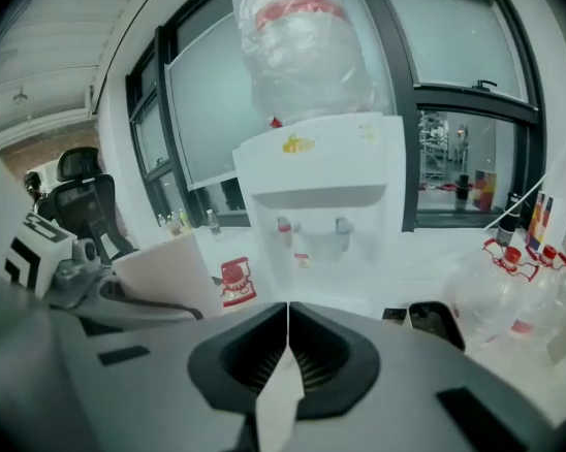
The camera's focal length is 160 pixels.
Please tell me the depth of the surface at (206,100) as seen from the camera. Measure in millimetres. 887 millimetres
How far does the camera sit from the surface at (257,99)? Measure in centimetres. 29.3 centimetres
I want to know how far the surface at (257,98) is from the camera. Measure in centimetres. 29.2 centimetres
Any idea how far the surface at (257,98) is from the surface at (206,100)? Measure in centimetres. 99.4 centimetres
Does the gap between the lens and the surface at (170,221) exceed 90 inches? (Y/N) N
